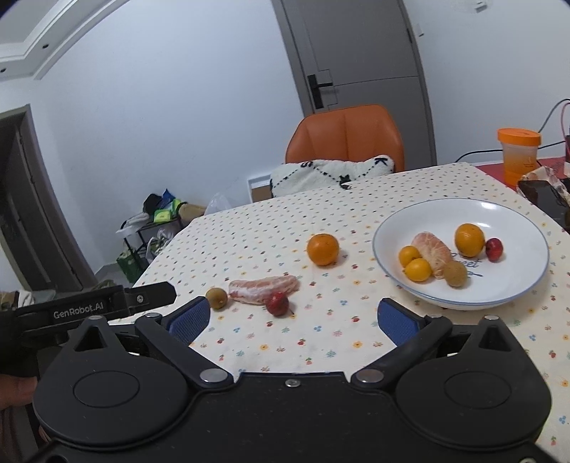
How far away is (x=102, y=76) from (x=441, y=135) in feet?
8.575

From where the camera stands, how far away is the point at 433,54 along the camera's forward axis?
45.94 inches

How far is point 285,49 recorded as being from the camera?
142.1cm

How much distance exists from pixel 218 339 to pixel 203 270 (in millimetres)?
164

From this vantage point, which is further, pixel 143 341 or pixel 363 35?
pixel 363 35

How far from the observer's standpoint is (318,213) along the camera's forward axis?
487 millimetres

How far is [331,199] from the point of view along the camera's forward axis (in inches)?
21.09

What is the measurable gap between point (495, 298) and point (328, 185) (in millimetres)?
768

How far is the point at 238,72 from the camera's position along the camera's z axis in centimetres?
150.2

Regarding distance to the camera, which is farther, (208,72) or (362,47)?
(208,72)

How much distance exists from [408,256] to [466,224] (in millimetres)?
83

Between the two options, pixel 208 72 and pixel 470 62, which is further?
pixel 208 72

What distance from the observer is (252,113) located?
1638 millimetres

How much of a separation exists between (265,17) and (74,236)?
2743 millimetres

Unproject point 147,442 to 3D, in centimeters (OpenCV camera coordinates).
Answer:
(-2.7, 3.9, 3.2)

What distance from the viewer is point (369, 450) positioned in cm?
3.4

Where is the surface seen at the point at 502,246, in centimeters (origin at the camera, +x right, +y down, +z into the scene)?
(23.0, 1.3, 22.6)

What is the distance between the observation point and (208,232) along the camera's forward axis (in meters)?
0.544

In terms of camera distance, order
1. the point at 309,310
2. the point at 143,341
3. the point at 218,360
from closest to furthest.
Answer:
1. the point at 143,341
2. the point at 218,360
3. the point at 309,310

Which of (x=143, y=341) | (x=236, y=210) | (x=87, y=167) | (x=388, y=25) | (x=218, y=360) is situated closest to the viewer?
(x=143, y=341)

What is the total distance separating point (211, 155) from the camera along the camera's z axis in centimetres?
177.6

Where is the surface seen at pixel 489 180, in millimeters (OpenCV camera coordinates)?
(392, -111, 415)

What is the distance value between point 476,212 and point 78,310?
0.419 metres
